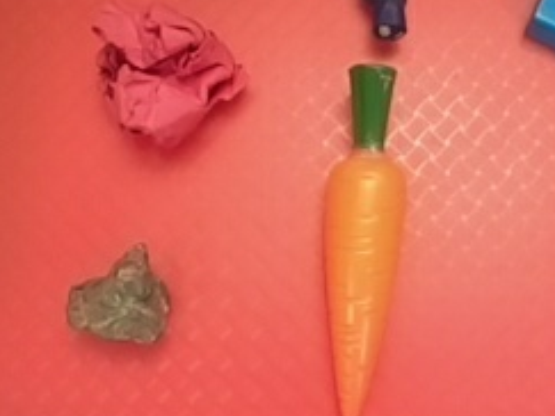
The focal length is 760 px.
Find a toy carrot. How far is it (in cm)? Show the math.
Pixel: (362, 190)
Edge pixels: (365, 65), (365, 396)
Span in the image = 396 - 65 = 331 px
True span ≈ 11.7 cm
Depth = focal length * true span / span in the image = 760 * 11.7 / 331 = 26.9 cm
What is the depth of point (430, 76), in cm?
28.2
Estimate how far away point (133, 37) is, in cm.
25.5
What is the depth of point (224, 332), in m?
0.271
